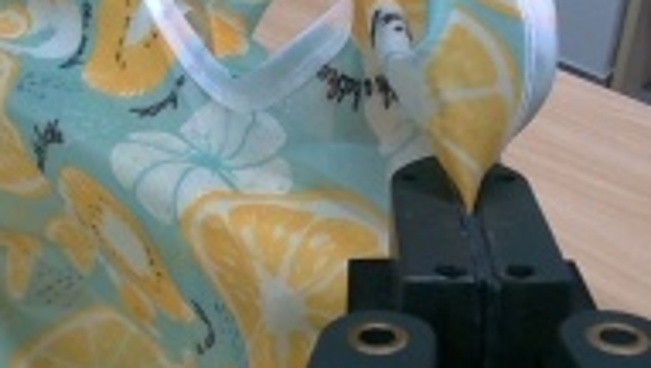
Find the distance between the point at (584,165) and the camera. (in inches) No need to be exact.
around 18in
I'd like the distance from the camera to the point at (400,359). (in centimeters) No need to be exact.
around 7cm
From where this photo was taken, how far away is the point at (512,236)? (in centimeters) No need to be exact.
around 9cm
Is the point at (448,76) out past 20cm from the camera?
no
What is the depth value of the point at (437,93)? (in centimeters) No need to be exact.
around 11cm
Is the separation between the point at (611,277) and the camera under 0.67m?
yes
